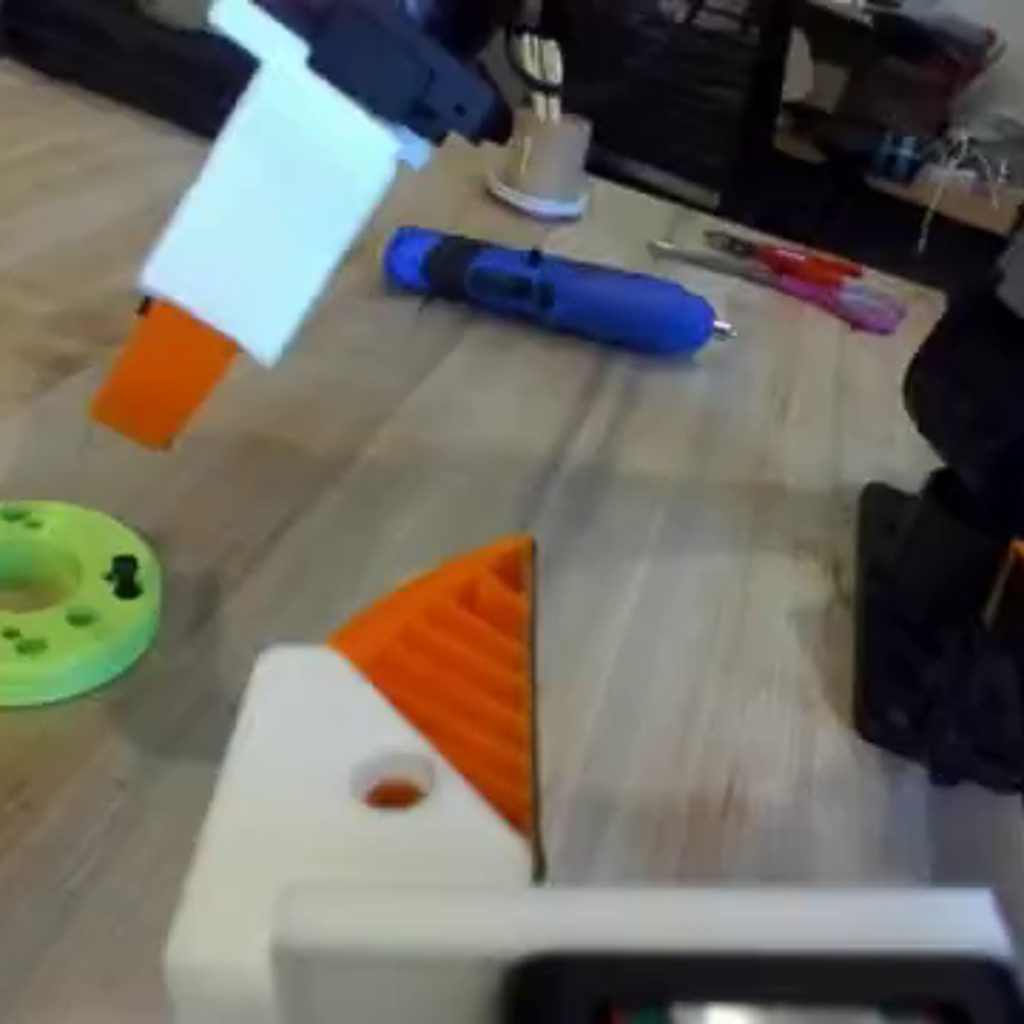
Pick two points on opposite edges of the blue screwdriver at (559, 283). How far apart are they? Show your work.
True span ≈ 4.5 cm
Edges: (548, 329), (566, 257)
Apparent span = √((566 - 548)² + (329 - 257)²) = 74 px
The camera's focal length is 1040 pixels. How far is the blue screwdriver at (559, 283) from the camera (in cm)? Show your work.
Depth = focal length · true span / apparent span = 1040 · 4.5 / 74 = 63.2 cm
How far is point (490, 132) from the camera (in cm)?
25.8
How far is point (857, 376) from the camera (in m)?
0.710
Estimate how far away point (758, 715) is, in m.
0.416
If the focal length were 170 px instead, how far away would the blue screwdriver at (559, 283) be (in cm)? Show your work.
Depth = focal length · true span / apparent span = 170 · 4.5 / 74 = 10.3 cm
